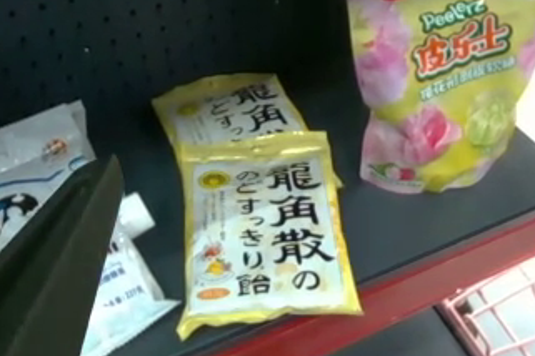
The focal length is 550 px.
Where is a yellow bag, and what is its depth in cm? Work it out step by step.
Pixel: (269, 271)
Edges: (186, 241), (339, 220)
Apparent size = √((339 - 186)² + (241 - 220)²) = 154 px
True size ≈ 12.3 cm
Depth = focal length × true size / apparent size = 550 × 12.3 / 154 = 43.9 cm
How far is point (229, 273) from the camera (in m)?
0.404
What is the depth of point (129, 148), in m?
0.530
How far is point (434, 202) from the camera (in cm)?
48.8
